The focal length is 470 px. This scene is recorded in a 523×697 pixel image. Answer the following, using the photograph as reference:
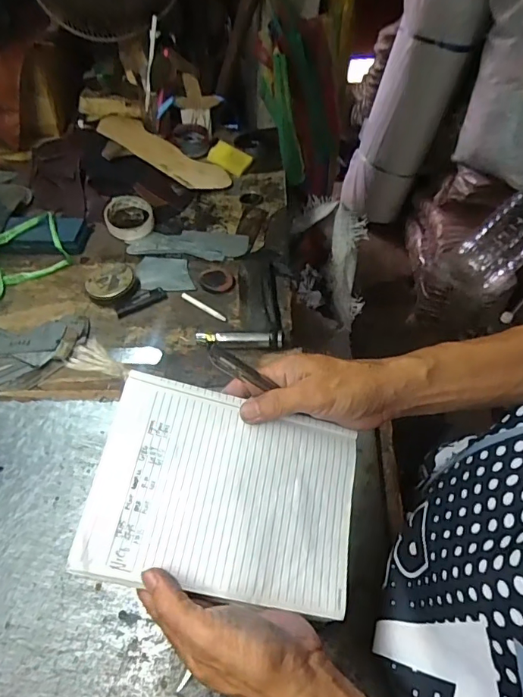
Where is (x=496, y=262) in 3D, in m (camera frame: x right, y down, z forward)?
(0.790, -0.290, 1.579)

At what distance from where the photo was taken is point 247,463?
0.368 m

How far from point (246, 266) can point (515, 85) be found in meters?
1.258

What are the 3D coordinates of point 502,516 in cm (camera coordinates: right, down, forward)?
(15.4, 10.7, 30.0)

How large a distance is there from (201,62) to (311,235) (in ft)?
2.125

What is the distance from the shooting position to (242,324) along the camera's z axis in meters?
0.687

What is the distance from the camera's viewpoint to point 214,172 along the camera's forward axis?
0.938 metres

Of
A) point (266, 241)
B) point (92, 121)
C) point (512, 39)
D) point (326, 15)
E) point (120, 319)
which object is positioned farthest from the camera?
point (512, 39)

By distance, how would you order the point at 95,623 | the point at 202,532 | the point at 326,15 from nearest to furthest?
the point at 202,532
the point at 95,623
the point at 326,15

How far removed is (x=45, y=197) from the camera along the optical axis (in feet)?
2.973

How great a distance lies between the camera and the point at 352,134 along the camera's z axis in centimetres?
240.1

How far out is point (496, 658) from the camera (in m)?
0.283

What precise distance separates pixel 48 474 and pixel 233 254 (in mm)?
459

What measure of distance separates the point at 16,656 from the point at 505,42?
73.82 inches

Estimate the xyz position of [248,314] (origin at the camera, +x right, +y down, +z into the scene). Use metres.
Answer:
(-0.020, -0.051, 0.691)

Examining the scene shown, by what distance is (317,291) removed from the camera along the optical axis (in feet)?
3.666

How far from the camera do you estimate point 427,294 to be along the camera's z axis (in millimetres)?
1658

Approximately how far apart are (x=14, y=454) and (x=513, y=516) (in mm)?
521

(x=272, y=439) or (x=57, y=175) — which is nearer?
(x=272, y=439)

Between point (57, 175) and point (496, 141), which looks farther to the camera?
point (496, 141)

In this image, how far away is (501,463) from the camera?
0.331 meters

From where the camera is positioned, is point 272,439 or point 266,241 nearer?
point 272,439

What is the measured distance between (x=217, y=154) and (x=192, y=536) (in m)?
0.837
